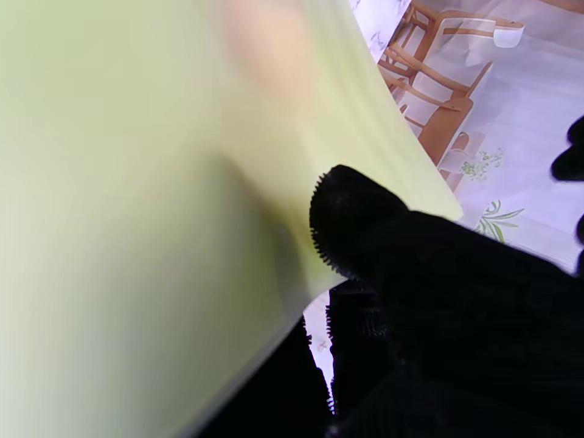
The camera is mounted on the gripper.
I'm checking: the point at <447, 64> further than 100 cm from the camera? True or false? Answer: False.
